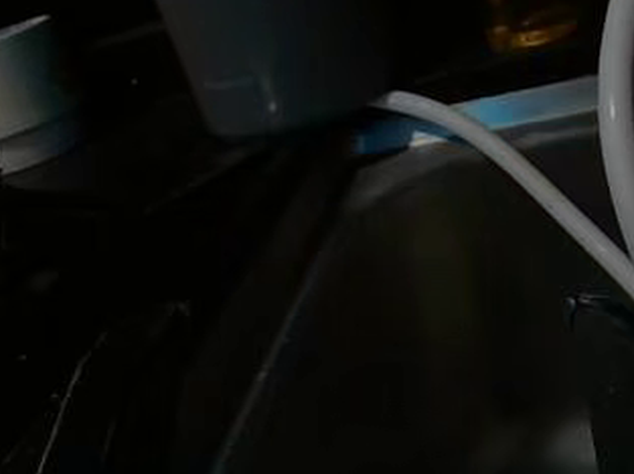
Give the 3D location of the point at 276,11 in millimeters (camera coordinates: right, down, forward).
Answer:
(-19, -109, 385)

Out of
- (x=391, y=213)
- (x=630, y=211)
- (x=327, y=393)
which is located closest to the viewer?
(x=630, y=211)

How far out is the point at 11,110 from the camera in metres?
0.496

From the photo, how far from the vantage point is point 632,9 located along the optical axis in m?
0.261

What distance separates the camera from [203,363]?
27.9 cm

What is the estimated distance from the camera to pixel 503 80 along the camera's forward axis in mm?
419

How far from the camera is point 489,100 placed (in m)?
0.418

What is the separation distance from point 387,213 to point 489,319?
7.8cm

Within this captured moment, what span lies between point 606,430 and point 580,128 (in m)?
0.321

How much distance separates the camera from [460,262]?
40.4 cm

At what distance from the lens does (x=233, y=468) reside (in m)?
0.262

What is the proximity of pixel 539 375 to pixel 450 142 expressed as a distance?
0.441 feet

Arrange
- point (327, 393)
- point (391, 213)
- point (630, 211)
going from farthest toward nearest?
point (391, 213) → point (327, 393) → point (630, 211)

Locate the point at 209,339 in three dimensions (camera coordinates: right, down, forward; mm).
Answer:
(-37, 35, 287)

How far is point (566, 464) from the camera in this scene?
44.3 centimetres

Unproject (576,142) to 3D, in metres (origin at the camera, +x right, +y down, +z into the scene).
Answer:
(0.127, -0.047, 0.394)

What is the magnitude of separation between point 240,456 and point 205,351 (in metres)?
0.038

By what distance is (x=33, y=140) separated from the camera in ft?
1.671

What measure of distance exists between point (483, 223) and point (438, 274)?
3.4 centimetres

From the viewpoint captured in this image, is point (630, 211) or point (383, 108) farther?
point (383, 108)

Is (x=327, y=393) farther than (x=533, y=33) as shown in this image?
No

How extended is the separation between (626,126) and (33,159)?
1.242 feet

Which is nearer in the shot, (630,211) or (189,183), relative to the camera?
(630,211)
